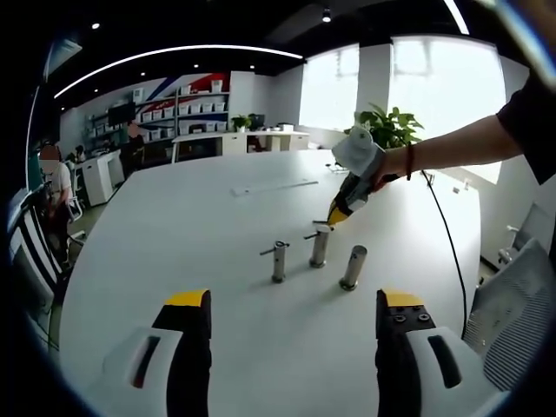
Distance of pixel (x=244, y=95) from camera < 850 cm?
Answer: Yep.
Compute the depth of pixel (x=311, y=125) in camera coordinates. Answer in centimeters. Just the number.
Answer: 400.3
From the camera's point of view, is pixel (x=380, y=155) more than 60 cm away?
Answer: Nope.
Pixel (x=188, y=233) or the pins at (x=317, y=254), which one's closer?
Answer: pins at (x=317, y=254)
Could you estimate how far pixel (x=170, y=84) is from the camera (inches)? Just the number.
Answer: 139.8
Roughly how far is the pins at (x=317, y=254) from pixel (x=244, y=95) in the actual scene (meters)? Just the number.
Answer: 5.750
